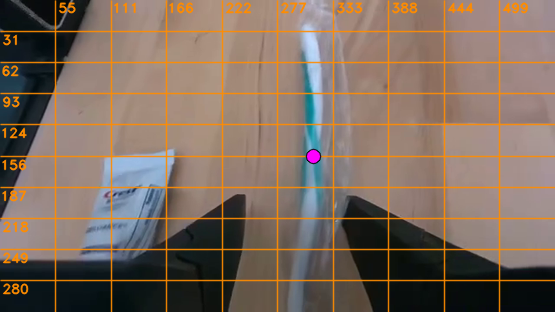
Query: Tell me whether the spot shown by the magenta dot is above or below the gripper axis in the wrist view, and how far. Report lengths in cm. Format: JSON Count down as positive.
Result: {"down_cm": -1.7}
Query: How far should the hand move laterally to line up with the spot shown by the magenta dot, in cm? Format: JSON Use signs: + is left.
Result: {"left_cm": -0.4}
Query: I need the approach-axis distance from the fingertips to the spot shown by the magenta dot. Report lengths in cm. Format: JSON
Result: {"value_cm": 0.8}
